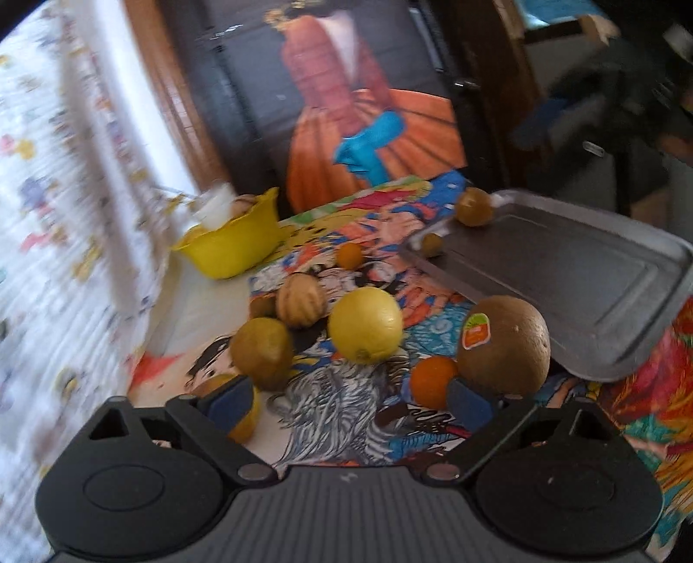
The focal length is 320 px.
- the striped tan fruit at (302, 299) breadth: 4.8 cm
- estimated depth of the striped tan fruit at (302, 299): 30.1 cm
- spatial distance the yellow bowl at (222, 253) to the striped tan fruit at (302, 299): 25.9 cm
